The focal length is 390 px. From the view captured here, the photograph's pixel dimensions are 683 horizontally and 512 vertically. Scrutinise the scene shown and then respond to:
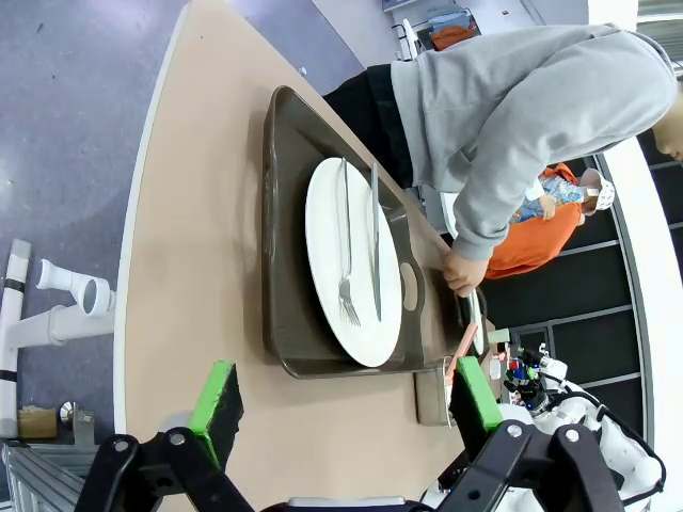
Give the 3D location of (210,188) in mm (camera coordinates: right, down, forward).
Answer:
(-103, -58, 292)

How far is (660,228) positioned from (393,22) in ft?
12.89

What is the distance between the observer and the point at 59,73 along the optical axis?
35.69 inches

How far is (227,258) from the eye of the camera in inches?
11.68

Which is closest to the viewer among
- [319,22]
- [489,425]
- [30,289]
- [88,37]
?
[489,425]

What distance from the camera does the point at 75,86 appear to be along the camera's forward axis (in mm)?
966

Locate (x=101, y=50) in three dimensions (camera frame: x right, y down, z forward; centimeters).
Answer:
(-86.1, -76.2, 105.8)

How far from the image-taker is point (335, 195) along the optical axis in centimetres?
44.4

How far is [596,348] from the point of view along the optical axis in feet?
13.43

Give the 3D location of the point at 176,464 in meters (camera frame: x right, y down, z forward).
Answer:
(-0.041, 0.051, 0.081)

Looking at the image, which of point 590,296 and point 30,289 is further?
point 590,296

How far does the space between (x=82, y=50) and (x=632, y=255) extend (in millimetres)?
5332

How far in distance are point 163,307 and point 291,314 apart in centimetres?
13.9

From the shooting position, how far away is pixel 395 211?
0.66 meters

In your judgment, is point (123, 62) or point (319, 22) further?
point (319, 22)

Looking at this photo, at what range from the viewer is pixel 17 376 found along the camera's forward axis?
2.323ft

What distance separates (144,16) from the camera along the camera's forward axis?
1243 millimetres

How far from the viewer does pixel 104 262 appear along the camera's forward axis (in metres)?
1.03

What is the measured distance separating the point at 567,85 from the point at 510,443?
2.120ft

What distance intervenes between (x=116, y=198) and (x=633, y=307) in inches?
204.89

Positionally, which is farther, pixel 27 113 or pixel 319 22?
pixel 319 22

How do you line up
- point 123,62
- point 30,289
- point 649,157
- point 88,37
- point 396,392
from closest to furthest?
point 396,392 < point 30,289 < point 88,37 < point 123,62 < point 649,157

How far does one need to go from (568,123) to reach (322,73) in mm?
2351
